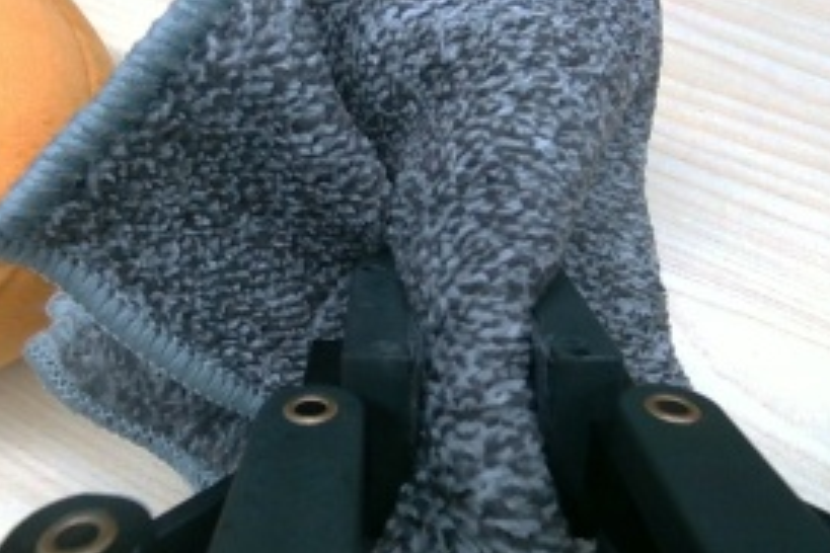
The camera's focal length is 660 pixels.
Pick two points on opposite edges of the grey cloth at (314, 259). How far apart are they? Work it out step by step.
Real size ≈ 10.9 cm
Edge pixels: (10, 259), (655, 259)
Apparent size = 655 - 10 = 645 px
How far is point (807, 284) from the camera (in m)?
0.198
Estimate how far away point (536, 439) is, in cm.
7.8
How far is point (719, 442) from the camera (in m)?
0.065
